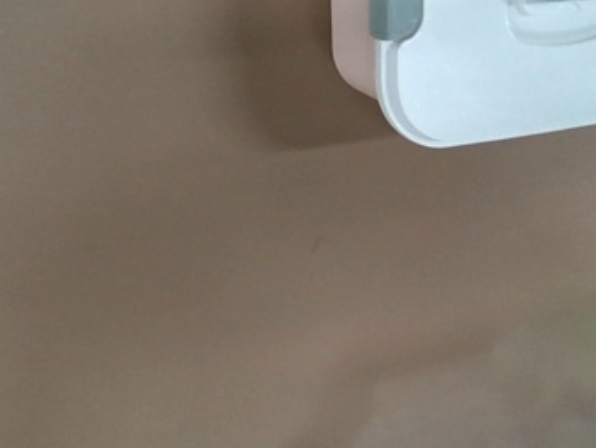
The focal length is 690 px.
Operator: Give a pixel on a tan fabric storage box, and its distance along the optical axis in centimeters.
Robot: This image doesn't seem to have a tan fabric storage box in it.
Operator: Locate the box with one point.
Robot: (542, 44)
